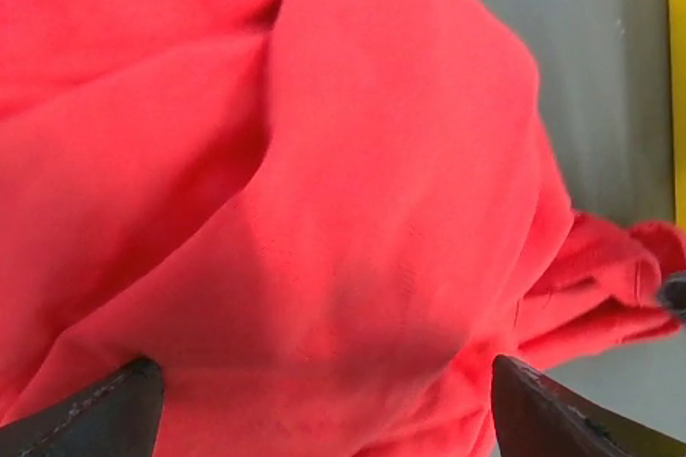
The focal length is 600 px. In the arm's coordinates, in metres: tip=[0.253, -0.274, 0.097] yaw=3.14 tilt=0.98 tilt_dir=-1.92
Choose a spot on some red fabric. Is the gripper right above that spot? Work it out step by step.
Red fabric: at (214, 170)
Going straight down, the gripper lands at: (322, 372)
Gap right in the picture ≈ -0.025 m
Gap up in the picture ≈ 0.050 m
Picture right, in the arm's axes = (cos(yaw), sin(yaw)) = (cos(3.14), sin(3.14)) = (-1.000, 0.002)
Picture up, in the arm's axes = (-sin(yaw), cos(yaw)) = (-0.002, -1.000)
Move = gap right · picture right + gap up · picture up = -0.025 · (-1.000, 0.002) + 0.050 · (-0.002, -1.000) = (0.025, -0.050) m
Target = tip + move = (0.253, -0.274) + (0.025, -0.050) = (0.278, -0.324) m
Distance to move = √(0.025² + (-0.050)²) = 0.056 m
Lined up (within 0.02 m)? 0.056 ≥ 0.02, so no
